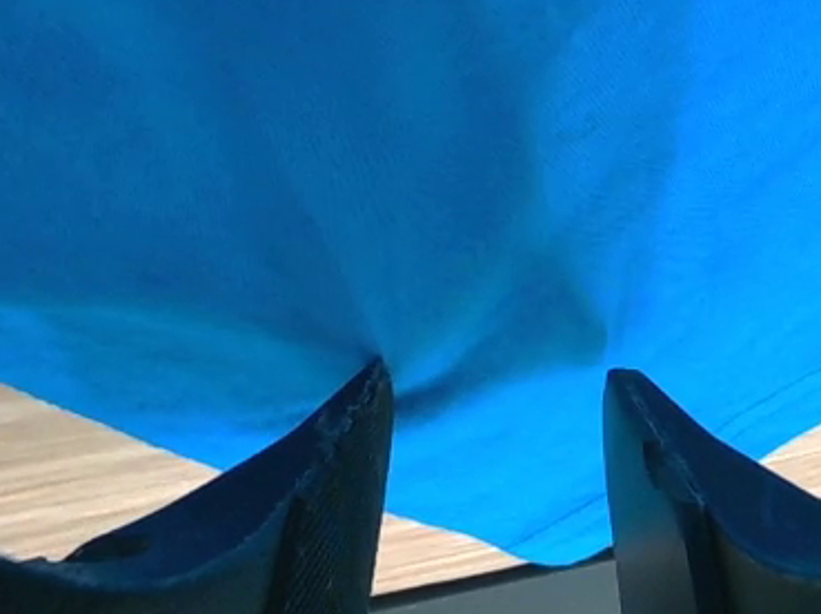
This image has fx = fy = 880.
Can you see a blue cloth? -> yes
